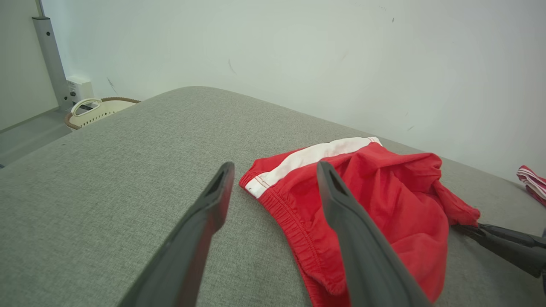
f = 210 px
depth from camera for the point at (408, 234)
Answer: It's 16.9 cm away.
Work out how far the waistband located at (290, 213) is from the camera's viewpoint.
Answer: 17.9 cm or so.
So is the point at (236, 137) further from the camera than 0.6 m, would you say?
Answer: No.
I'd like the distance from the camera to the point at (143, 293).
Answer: Depth: 4.8 cm.
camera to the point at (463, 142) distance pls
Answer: Roughly 55.6 cm from the viewpoint.
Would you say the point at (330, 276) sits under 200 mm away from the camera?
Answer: Yes.
